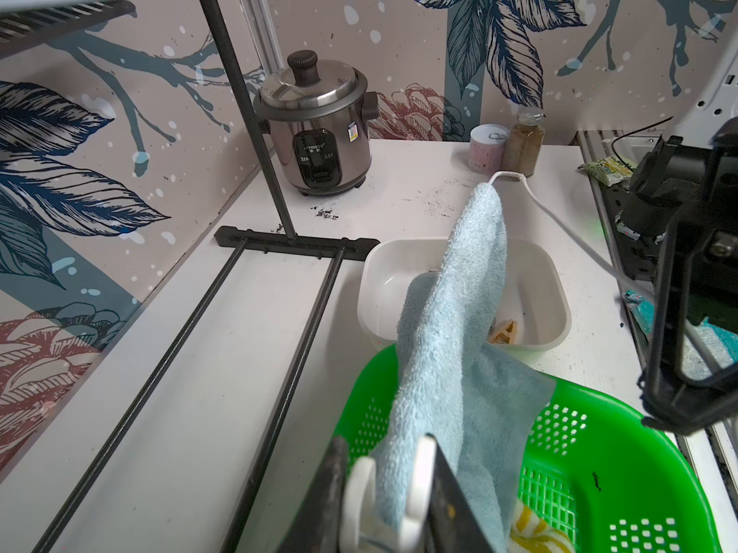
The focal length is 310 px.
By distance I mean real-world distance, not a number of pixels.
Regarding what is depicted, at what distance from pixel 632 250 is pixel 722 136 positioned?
0.423 m

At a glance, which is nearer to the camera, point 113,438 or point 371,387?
point 371,387

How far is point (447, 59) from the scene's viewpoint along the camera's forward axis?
0.648 meters

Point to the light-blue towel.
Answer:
(459,297)

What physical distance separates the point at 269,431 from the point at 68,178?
0.430 meters

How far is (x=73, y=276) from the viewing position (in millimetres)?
466

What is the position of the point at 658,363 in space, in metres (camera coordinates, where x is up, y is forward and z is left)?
(-0.031, 0.116, -0.112)

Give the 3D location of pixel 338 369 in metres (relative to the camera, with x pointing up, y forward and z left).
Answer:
(-0.113, 0.409, 0.038)

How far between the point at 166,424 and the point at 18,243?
28.5 cm

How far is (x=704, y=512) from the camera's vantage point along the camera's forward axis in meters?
0.202

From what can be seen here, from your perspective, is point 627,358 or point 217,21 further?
point 627,358

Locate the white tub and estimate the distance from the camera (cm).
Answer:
[544, 287], 39.9 cm

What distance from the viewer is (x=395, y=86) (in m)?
0.723

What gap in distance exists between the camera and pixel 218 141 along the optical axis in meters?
0.683

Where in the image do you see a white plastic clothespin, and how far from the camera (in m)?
[420, 479], 0.076 m

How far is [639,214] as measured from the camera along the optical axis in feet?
1.435

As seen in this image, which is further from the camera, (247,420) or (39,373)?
(39,373)

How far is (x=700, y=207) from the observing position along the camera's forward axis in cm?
13.0

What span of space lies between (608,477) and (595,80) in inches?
26.75

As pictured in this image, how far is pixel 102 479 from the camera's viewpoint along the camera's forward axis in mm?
366
